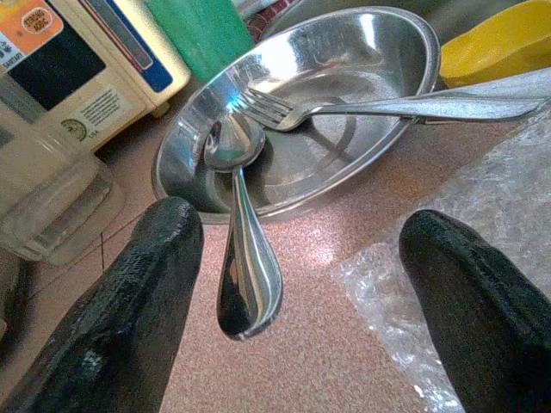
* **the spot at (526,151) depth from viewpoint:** 12.2 centimeters.
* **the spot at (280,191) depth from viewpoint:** 19.3 centimeters.
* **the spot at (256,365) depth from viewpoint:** 13.8 centimeters.
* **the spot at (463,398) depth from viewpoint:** 7.3 centimeters.
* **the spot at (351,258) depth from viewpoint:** 13.7 centimeters.
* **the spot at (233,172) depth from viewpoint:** 19.2 centimeters.
